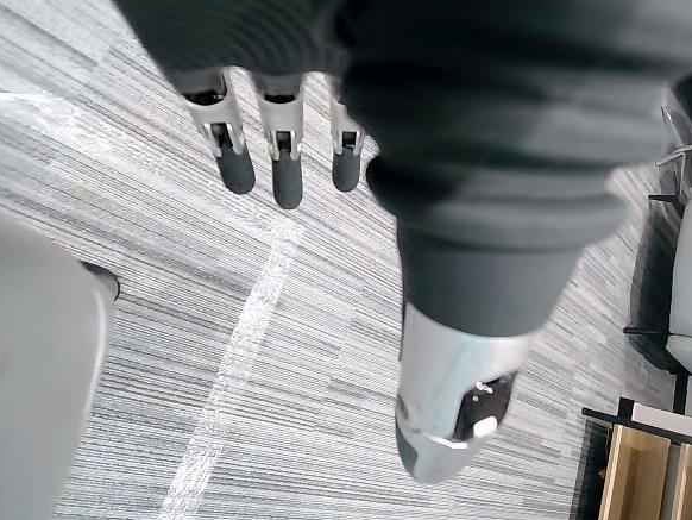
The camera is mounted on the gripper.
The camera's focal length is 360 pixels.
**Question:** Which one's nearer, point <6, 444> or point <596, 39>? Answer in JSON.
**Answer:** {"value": "point <596, 39>"}

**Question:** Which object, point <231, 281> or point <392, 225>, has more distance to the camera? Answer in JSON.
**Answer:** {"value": "point <392, 225>"}

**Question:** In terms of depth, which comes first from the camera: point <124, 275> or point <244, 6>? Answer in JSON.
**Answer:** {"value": "point <244, 6>"}

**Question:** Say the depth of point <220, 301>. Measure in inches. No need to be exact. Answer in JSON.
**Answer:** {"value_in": 23}

